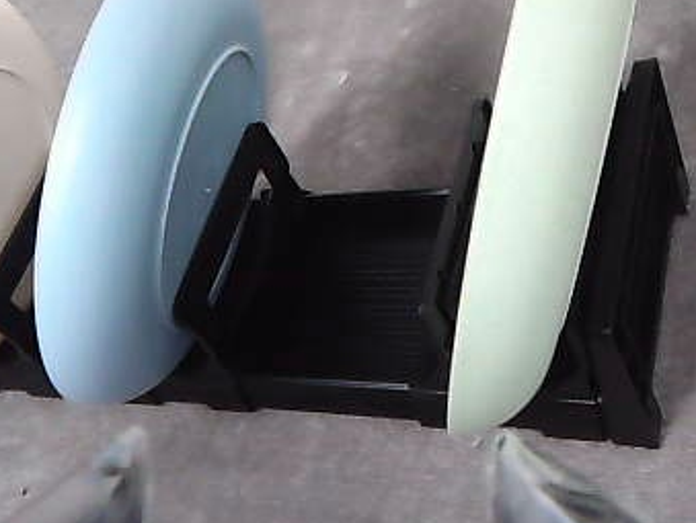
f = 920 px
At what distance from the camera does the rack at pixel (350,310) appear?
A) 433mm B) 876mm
A) 433mm
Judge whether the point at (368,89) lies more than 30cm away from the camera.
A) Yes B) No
A) Yes
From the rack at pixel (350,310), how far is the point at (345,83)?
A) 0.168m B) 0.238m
A) 0.168m
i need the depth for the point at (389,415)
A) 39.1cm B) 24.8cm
A) 39.1cm
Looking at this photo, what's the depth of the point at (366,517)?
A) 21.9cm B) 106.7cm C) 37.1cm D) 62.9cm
C) 37.1cm
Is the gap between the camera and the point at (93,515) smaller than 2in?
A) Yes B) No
B) No
